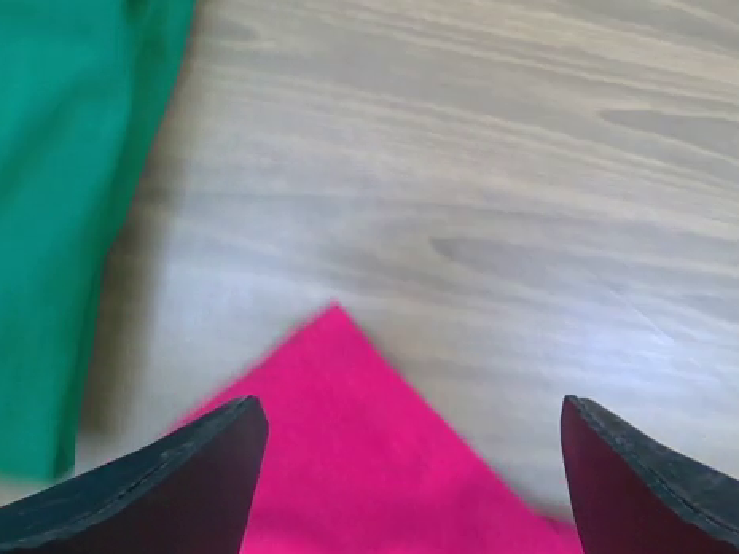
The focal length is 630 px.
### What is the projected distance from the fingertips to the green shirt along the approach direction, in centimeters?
about 8.4 centimeters

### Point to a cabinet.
cabinet not visible

